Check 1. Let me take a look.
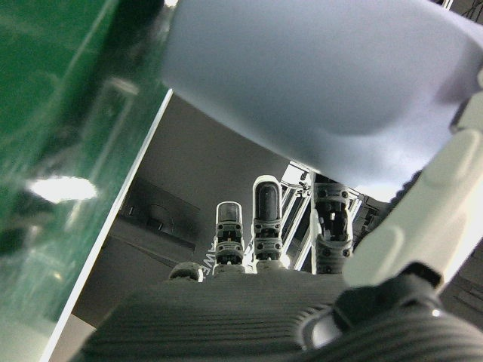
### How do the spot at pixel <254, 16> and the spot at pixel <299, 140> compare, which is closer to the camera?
The spot at pixel <254, 16>.

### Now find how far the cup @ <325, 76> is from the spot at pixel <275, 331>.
2.9 inches.

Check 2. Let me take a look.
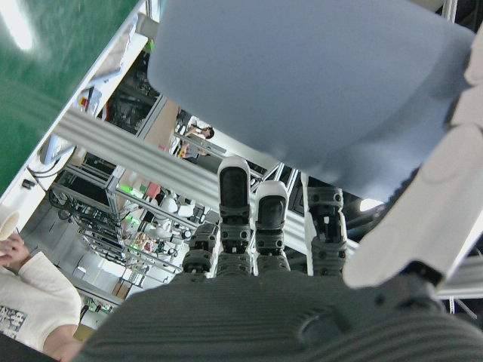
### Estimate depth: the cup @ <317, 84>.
4.4 inches.

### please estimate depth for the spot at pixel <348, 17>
4.2 inches.

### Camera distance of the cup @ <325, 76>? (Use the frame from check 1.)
4.1 inches.

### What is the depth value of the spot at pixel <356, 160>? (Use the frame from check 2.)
4.9 inches.

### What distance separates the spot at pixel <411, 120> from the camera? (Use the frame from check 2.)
4.5 inches.

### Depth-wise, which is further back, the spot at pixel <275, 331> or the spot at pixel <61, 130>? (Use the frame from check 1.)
The spot at pixel <61, 130>.

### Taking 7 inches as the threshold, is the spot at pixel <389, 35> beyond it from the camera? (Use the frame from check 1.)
No.

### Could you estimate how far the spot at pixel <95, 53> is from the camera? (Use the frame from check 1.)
4.2 inches.

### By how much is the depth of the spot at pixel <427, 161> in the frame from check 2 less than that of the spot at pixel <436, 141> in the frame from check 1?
1.3 inches.

